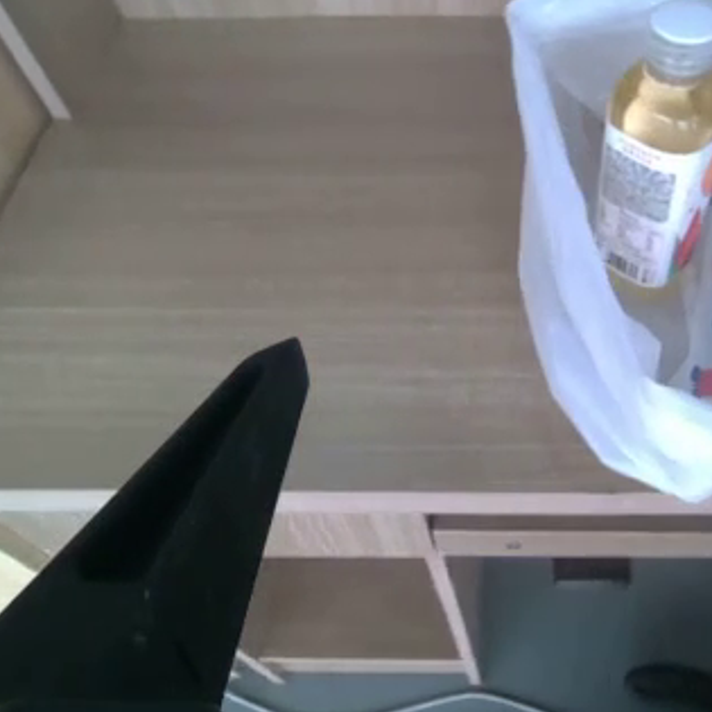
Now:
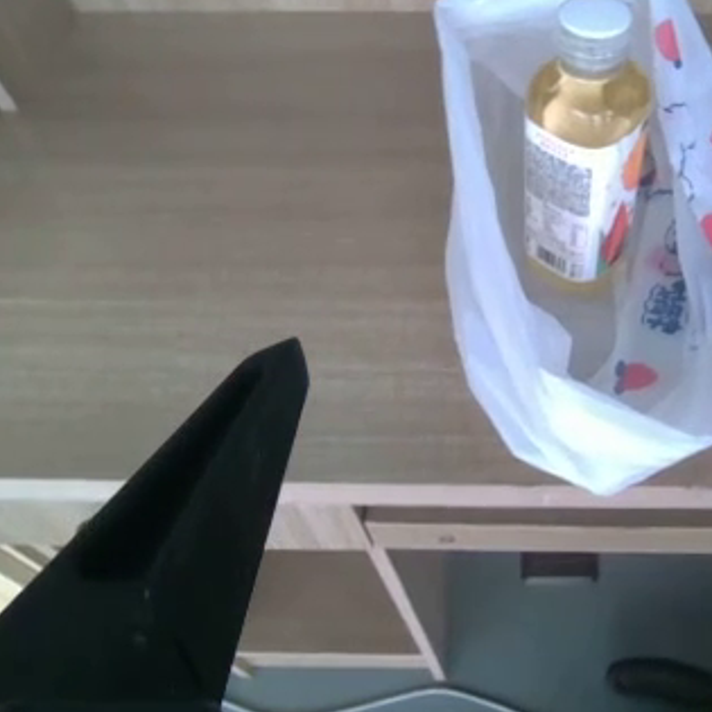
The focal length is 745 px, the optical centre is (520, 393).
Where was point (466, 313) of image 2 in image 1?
[551, 319]
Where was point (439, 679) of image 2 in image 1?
[475, 683]
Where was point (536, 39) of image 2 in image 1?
[604, 44]
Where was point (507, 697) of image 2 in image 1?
[543, 702]
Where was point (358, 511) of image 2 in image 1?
[427, 520]
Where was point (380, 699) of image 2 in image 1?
[416, 705]
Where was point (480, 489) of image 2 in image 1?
[562, 497]
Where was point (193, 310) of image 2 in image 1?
[260, 318]
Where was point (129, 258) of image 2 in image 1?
[193, 266]
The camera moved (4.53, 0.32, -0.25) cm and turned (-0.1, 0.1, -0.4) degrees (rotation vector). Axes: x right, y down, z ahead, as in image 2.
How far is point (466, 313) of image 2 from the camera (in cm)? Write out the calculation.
Match in image 1: (551, 319)
Lens distortion: small
With the camera's turn undone = (551, 319) rotated by (0.1, -0.1, 0.4) degrees = (550, 318)
Shift in x = 550 - 466 = 84 px
Pixels from centre = 550 - 520 = 30 px
Depth = (focal length * move right - pixels from centre * move ahead) / shift = (745 * 4.53 - 30 * (-0.25)) / 84 = (3374.85 - (-7.5)) / 84 = 3382.35 / 84 = 40.3 cm
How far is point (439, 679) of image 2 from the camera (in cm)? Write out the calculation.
Match in image 1: (475, 683)
Lens distortion: small
With the camera's turn undone = (475, 683) rotated by (0.1, -0.1, 0.4) degrees = (472, 681)
Shift in x = 472 - 439 = 33 px
Pixels from centre = 472 - 520 = -48 px
Depth = (focal length * move right - pixels from centre * move ahead) / shift = (745 * 4.53 - (-48) * (-0.25)) / 33 = (3374.85 - 12) / 33 = 3362.85 / 33 = 101.9 cm
